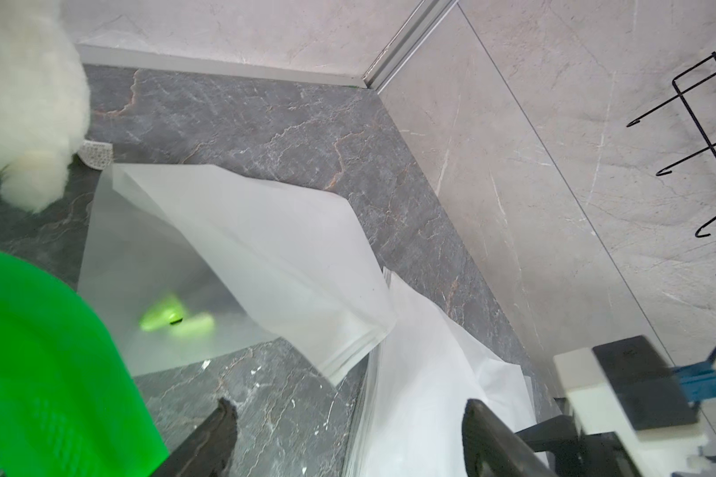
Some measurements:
tool-frame move to the green basket @ (x=45, y=444)	6 inches left, 2 inches down, 1 inch forward
